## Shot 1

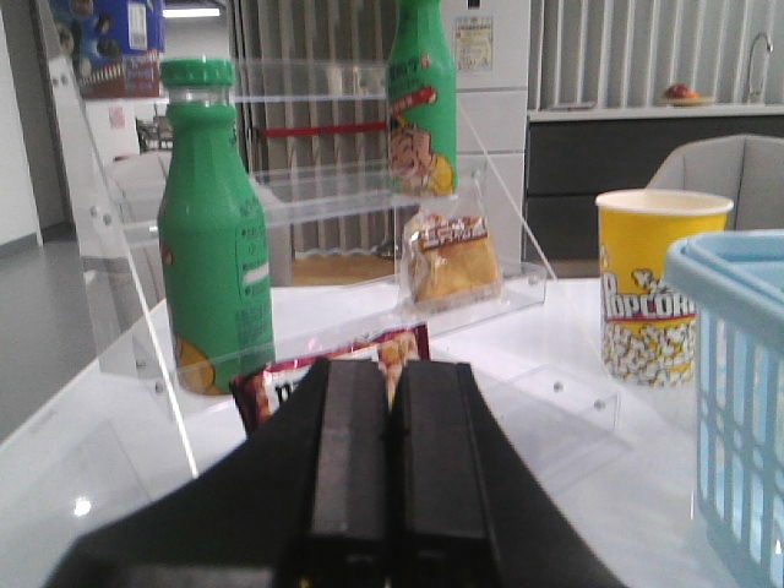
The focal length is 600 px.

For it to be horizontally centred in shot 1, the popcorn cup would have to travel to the left.
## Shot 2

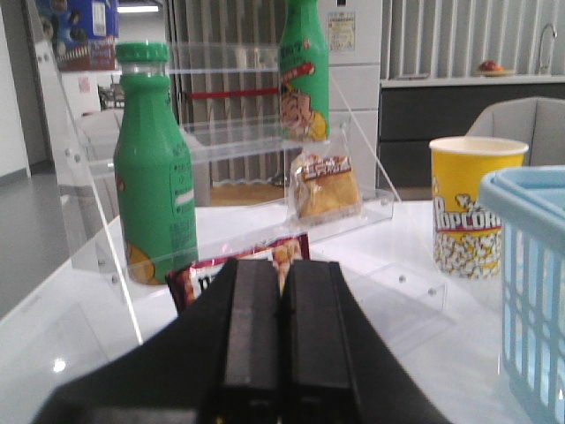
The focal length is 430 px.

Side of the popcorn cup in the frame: right.
